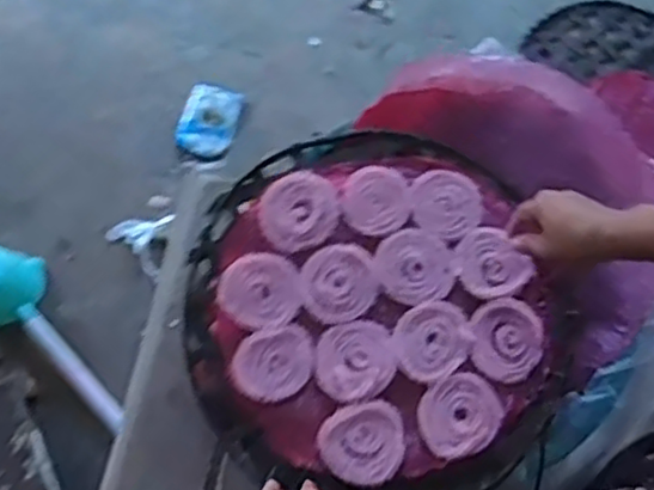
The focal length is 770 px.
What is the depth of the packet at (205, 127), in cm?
147.2
